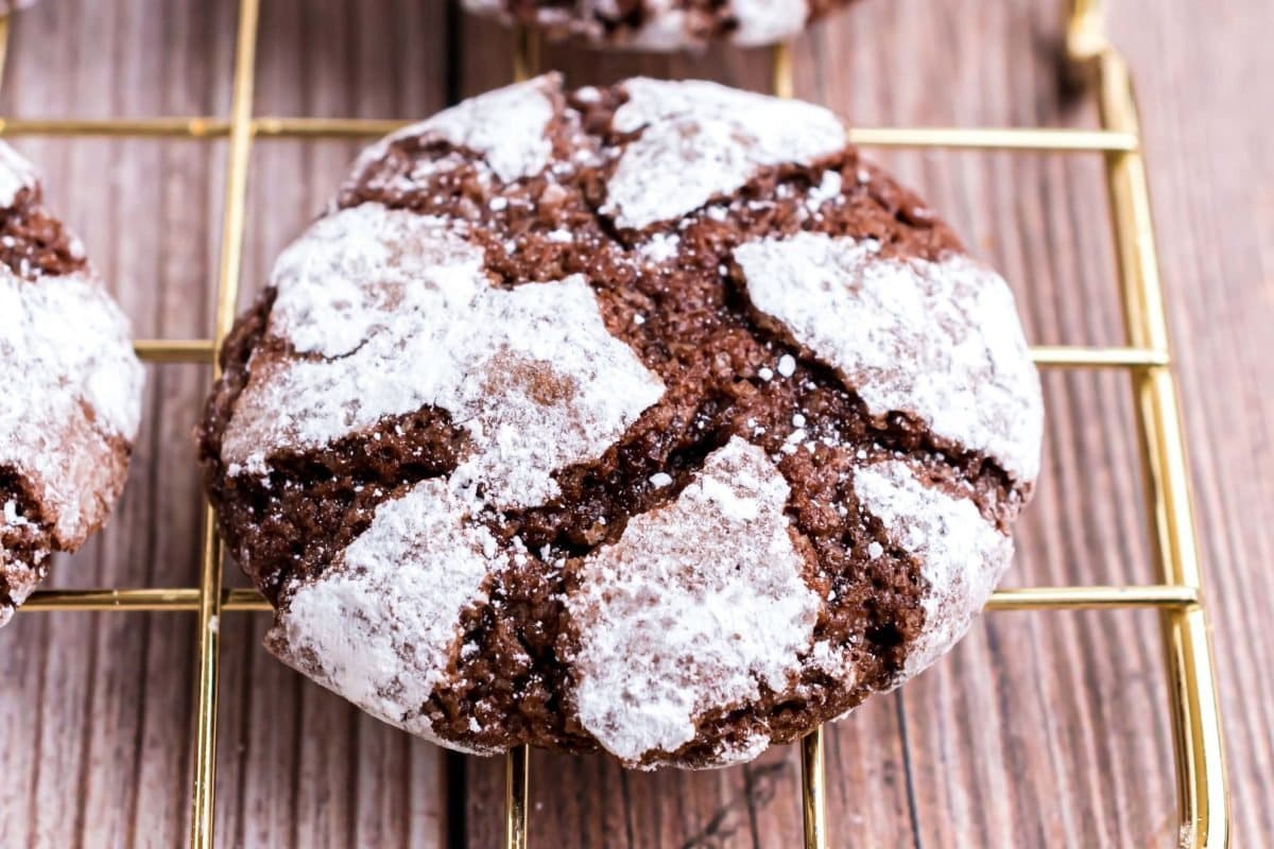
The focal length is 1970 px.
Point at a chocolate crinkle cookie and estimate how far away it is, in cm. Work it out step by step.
Position in the image: (619, 427)
Edge pixels: (205, 446), (1039, 408)
Apparent size = sqrt((1039 - 205)**2 + (446 - 408)**2) = 835 px
Physical size ~ 6.4 cm
Depth = focal length * physical size / apparent size = 1970 * 6.4 / 835 = 15.1 cm
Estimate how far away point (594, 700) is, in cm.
14.6
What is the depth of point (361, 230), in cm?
15.9
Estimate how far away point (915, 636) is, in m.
0.150
